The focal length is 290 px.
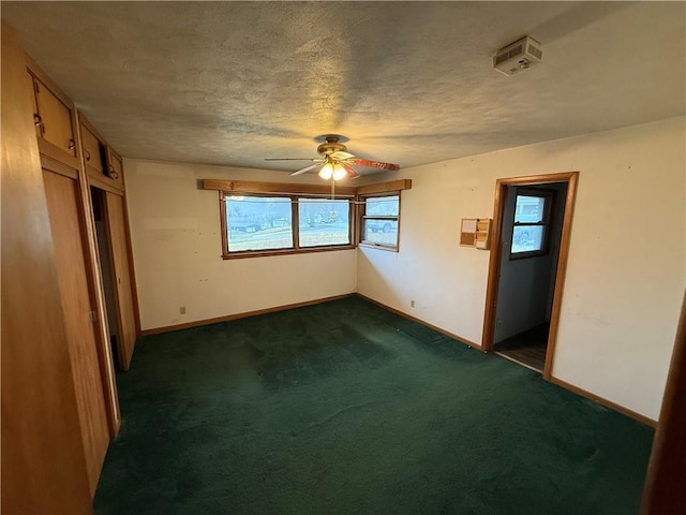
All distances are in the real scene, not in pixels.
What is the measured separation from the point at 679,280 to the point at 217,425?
3.58 metres

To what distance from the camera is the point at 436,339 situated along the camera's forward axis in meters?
3.76

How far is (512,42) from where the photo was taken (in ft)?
3.92

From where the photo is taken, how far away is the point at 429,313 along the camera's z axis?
413cm

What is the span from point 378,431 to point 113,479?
1.73 meters

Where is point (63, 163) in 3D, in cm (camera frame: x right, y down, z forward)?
(-155, -52, 164)

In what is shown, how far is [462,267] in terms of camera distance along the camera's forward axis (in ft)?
11.9

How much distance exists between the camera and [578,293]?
264 centimetres

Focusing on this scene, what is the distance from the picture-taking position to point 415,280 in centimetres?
431

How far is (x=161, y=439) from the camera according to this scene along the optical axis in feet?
6.98

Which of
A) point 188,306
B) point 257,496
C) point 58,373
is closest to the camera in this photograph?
point 58,373

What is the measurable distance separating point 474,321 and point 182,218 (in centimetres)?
392

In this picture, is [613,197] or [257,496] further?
[613,197]

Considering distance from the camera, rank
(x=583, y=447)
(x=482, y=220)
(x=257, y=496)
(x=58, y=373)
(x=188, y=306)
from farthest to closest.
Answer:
(x=188, y=306) > (x=482, y=220) > (x=583, y=447) > (x=257, y=496) > (x=58, y=373)

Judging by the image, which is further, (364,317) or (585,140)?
(364,317)

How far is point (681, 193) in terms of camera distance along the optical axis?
207cm

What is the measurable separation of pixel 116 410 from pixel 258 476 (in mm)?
1250

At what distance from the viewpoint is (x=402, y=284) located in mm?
4551

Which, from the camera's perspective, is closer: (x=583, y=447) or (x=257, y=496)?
(x=257, y=496)

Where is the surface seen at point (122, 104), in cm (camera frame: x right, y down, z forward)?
(-139, -96, 186)

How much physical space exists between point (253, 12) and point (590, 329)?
329cm

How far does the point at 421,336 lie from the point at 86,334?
336 centimetres

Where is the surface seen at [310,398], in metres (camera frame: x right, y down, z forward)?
(-0.29, 1.24, 2.60)
